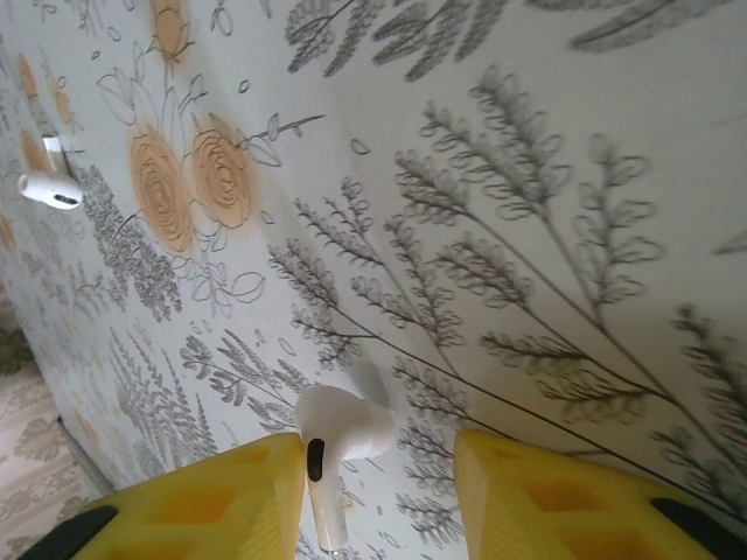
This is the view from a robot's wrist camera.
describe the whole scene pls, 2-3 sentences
Two white earbuds lie apart on a pale surface printed with line-drawn leaves and orange flowers. One is between the yellow gripper fingers at the bottom of the view, and the other is off at the upper left. Some beige patterned fabric shows at the lower left edge.
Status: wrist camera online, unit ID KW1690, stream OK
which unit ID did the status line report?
The reported unit ID is KW1690.
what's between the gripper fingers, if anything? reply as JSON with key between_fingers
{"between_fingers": "white earbud"}
What offset, measured in the gripper's frame, separates the fingertips from the earbud at pixel column 340, row 431, in millimetres?
left: 9, up: 3 and forward: 3
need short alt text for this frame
Yellow gripper fingers on either side of a white earbud on a botanical-print surface, with a second earbud farther away.
